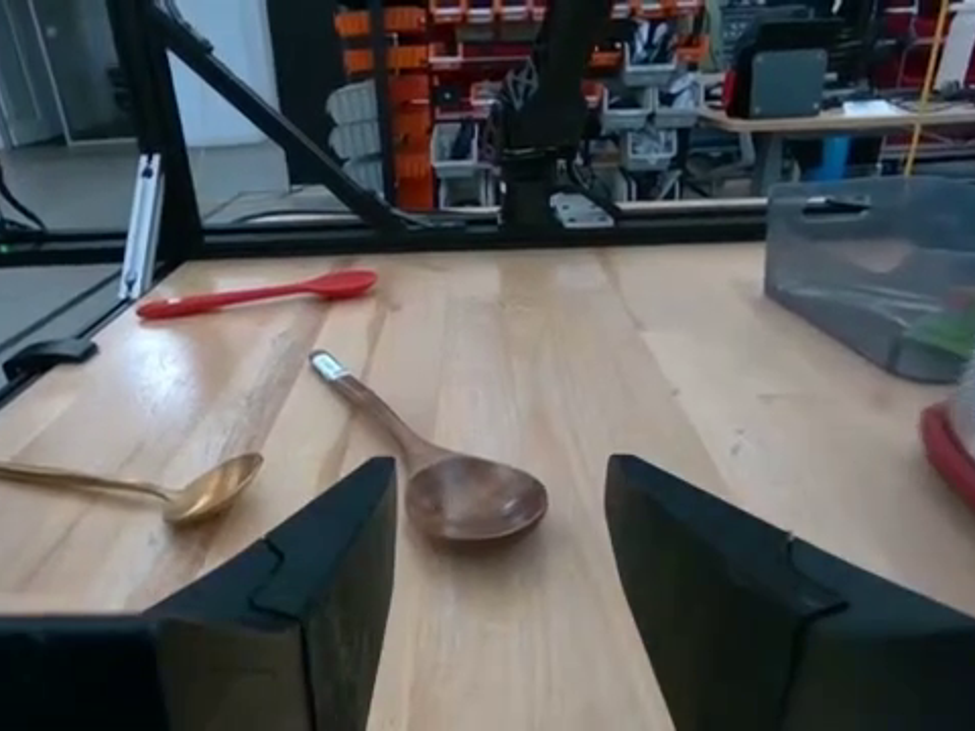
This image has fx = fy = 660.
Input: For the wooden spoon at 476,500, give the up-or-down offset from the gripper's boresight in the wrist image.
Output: down: 0.099 m
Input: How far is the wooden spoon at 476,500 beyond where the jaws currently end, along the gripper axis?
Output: 0.155 m
